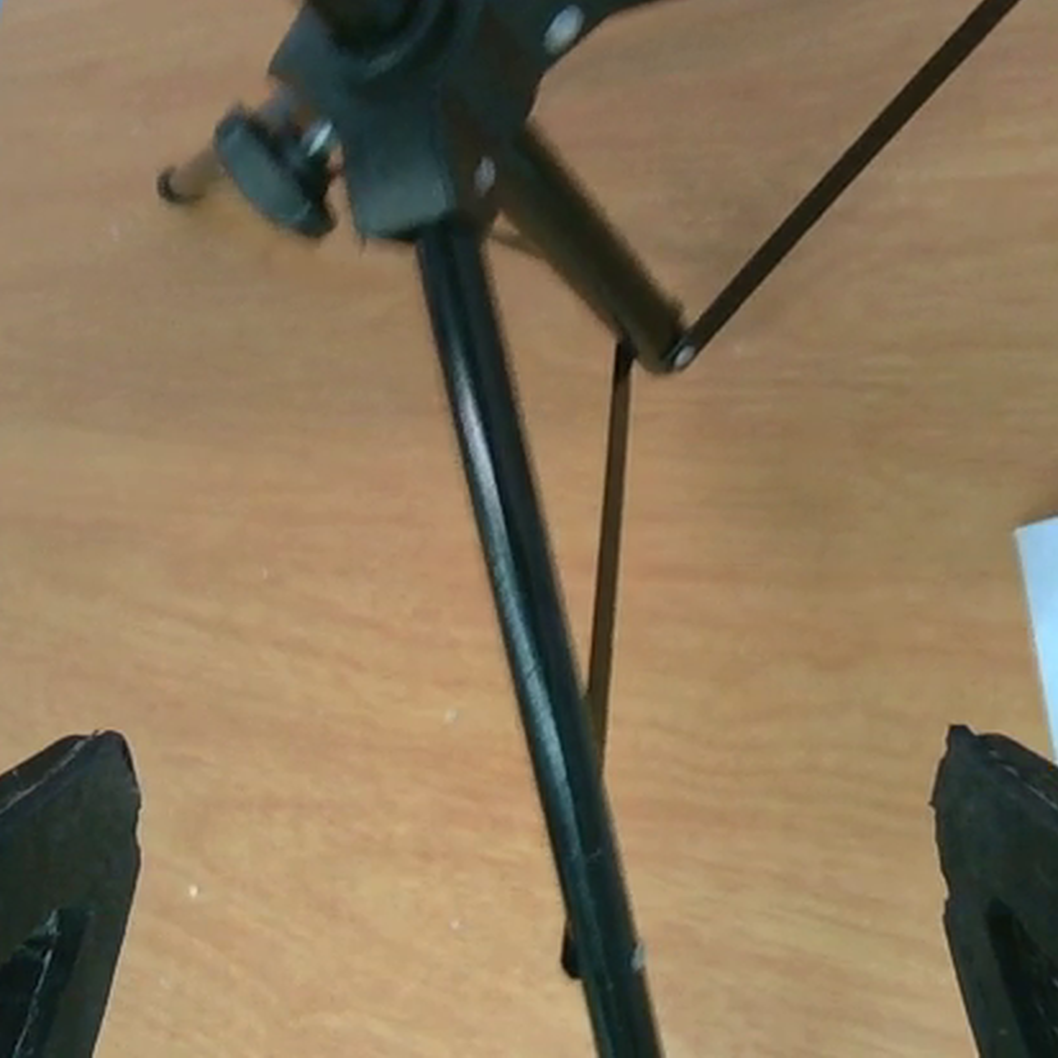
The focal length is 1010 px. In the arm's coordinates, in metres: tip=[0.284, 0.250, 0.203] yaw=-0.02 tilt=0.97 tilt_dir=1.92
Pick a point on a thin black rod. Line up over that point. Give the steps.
Thin black rod: pixel (459, 290)
Spot straight below the gripper: (896, 851)
Gap right in the image ≈ -0.036 m
Gap up in the image ≈ 0.088 m
Image right, in the arm's axes = (cos(yaw), sin(yaw)) = (cos(-0.02), sin(-0.02)) = (1.000, -0.020)
Image up, in the arm's axes = (-sin(yaw), cos(yaw)) = (0.020, 1.000)
Move = gap right × image right + gap up × image up = -0.036 × (1.000, -0.020) + 0.088 × (0.020, 1.000) = (-0.034, 0.089) m
Target = tip + move = (0.284, 0.250) + (-0.034, 0.089) = (0.250, 0.339) m
Length of the move = √((-0.034)² + 0.089²) = 0.095 m
Lined up before the move (within 0.02 m)? 0.095 ≥ 0.02, so no
